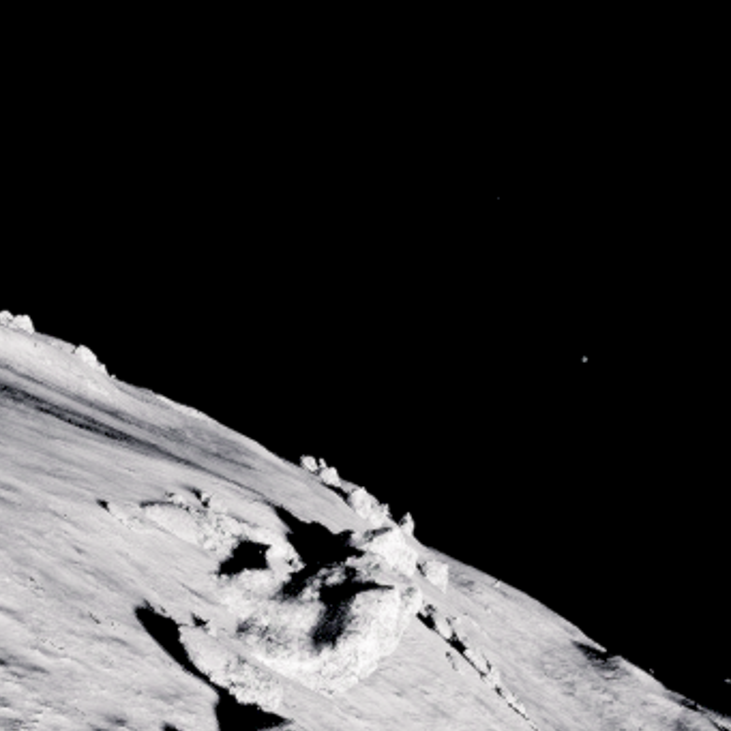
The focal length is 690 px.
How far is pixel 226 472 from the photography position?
44090mm

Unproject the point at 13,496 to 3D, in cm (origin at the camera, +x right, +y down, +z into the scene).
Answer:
(-565, 231, 1205)

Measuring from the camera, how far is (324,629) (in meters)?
13.7

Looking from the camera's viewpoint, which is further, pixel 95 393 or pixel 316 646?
pixel 95 393

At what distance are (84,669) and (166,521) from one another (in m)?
7.30

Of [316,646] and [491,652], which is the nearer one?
[316,646]

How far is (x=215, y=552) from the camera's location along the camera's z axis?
16.0 metres

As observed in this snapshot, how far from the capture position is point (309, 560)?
67.1 feet

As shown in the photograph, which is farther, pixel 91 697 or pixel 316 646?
pixel 316 646

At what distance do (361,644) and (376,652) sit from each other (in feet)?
1.56

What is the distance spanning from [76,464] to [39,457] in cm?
112

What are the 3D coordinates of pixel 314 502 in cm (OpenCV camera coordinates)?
(-391, 1173, 5638)

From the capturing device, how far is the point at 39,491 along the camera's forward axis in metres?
13.0

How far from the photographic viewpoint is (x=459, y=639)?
23899 millimetres

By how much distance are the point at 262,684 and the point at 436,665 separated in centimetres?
1138

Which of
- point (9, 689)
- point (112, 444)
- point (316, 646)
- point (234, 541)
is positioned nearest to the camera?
point (9, 689)

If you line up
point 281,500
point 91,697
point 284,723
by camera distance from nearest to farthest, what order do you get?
point 91,697 → point 284,723 → point 281,500

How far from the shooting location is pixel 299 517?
25.2 metres

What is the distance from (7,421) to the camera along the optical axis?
57.3 ft

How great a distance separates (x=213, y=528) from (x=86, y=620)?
7.17 metres

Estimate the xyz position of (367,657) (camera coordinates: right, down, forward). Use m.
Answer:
(0.07, 6.02, 13.37)

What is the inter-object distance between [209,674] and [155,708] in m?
1.37

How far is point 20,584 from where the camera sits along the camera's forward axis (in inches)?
367
